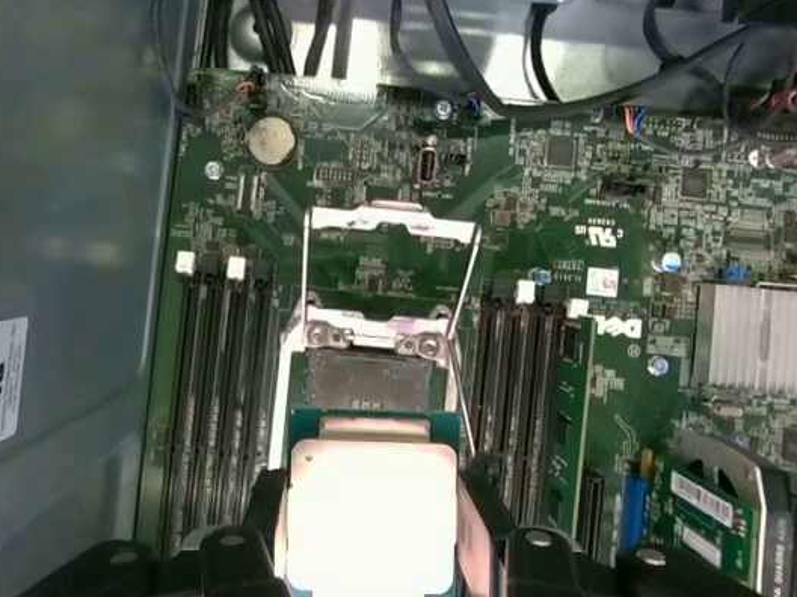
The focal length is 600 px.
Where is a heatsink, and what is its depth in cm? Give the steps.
Position in the image: (755, 342)
Edge pixels: (754, 391), (762, 289)
Apparent size = √((762 - 754)² + (391 - 289)²) = 102 px
Physical size ≈ 4.2 cm
Distance from the camera = focal length · physical size / apparent size = 600 · 4.2 / 102 = 24.7 cm
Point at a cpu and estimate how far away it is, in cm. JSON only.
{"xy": [370, 508], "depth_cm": 15.1}
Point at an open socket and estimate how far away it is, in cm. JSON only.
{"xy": [363, 380], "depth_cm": 24.8}
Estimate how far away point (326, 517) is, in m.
0.15
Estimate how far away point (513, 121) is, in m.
0.26
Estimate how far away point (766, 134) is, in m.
0.25
